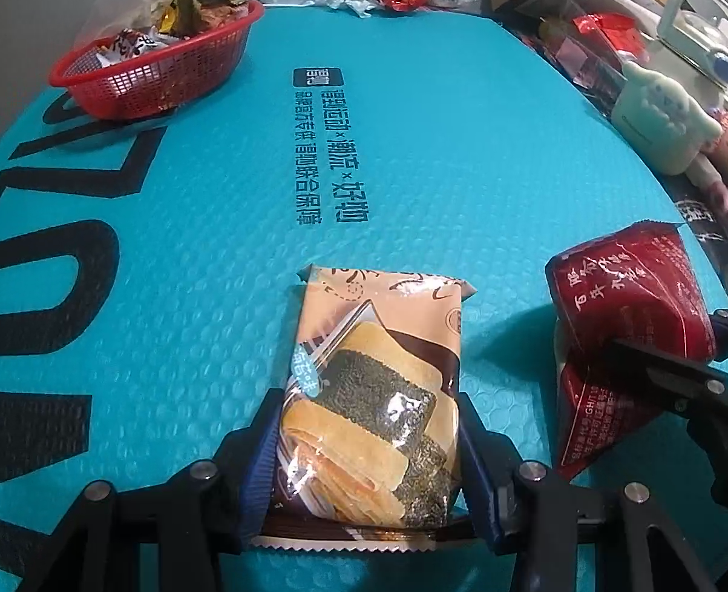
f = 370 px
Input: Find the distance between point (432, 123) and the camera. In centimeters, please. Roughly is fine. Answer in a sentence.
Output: From the look of it, point (432, 123) is 23 cm from the camera.
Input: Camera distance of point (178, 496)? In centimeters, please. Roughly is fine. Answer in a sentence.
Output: Point (178, 496) appears at a camera distance of 6 cm.
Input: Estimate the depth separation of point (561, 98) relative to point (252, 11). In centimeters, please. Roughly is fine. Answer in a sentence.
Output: The extra depth of point (561, 98) over point (252, 11) is 7 cm.
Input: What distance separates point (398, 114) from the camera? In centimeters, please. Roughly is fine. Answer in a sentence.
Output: The z-distance from the camera to point (398, 114) is 23 cm.
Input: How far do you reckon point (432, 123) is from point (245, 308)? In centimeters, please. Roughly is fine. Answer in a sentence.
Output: The distance separating point (432, 123) and point (245, 308) is roughly 17 cm.
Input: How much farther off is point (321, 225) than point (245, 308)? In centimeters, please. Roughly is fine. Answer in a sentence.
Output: How much farther point (321, 225) is than point (245, 308) from the camera: 3 cm.
